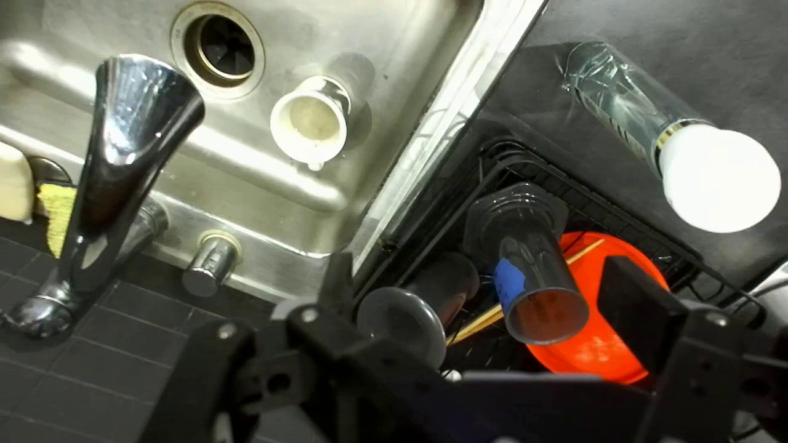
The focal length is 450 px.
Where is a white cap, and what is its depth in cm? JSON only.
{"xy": [721, 171], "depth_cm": 23.7}
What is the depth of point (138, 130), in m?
0.26
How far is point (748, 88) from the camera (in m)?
0.42
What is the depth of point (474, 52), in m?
0.41
